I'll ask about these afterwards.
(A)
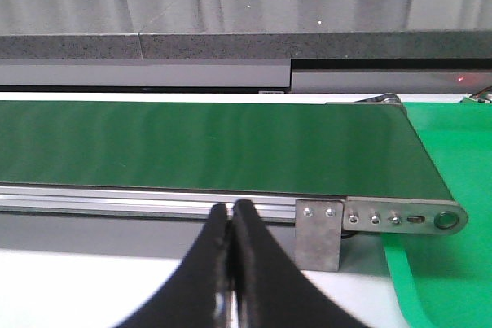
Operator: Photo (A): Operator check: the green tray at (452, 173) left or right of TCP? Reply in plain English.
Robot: With the gripper as reference, the green tray at (452, 173) sits to the right.
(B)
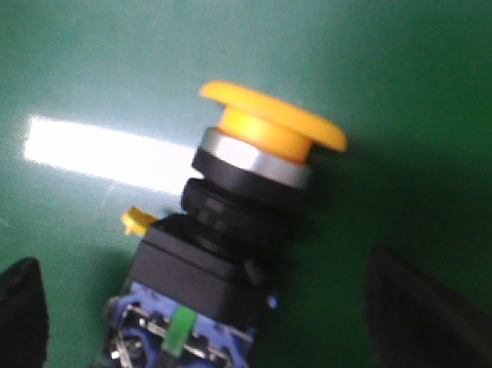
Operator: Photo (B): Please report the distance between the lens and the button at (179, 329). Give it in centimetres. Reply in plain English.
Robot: Along the camera's viewing axis, the button at (179, 329) is 11.8 centimetres out.
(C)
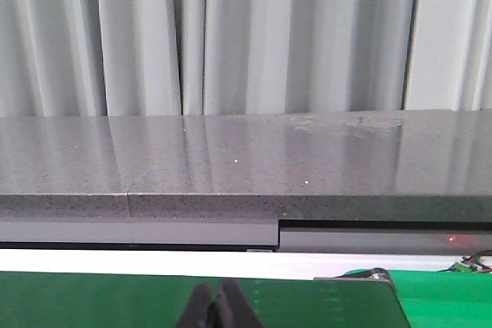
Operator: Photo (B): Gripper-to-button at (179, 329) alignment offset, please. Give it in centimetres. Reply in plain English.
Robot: Lining the jaws up with the button at (179, 329) requires a translation of 0.8 centimetres to the left and 0.9 centimetres down.
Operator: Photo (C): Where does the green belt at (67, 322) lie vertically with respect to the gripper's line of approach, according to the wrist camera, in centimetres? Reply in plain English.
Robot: Viewed through the wrist-mounted camera, the green belt at (67, 322) is displaced vertically from the gripper's boresight by 17.4 centimetres down.
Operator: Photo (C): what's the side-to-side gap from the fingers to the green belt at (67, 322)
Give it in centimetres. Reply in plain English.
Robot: The lateral offset of the green belt at (67, 322) from the gripper fingertips is 13.6 centimetres to the left.
